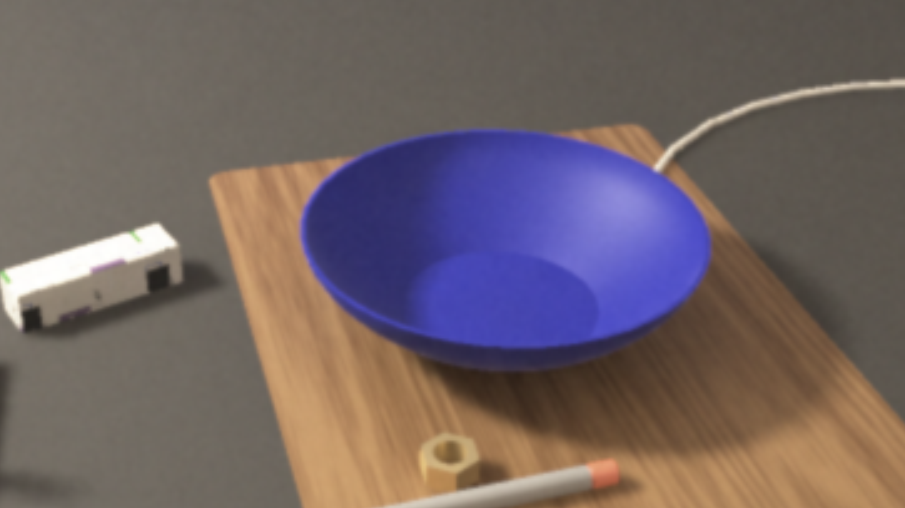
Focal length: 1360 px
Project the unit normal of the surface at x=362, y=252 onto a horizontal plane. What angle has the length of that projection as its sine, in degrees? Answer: 39
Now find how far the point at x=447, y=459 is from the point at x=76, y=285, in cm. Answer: 17.7
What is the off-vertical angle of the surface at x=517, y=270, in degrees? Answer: 90
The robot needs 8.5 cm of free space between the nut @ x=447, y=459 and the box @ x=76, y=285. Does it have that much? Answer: Yes
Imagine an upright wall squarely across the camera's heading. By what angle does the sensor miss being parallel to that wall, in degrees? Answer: 33
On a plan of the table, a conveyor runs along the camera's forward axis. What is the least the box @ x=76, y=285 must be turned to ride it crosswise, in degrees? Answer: 35
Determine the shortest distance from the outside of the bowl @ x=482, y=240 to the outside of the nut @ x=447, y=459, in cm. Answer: 2.7
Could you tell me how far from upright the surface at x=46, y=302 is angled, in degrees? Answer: 1
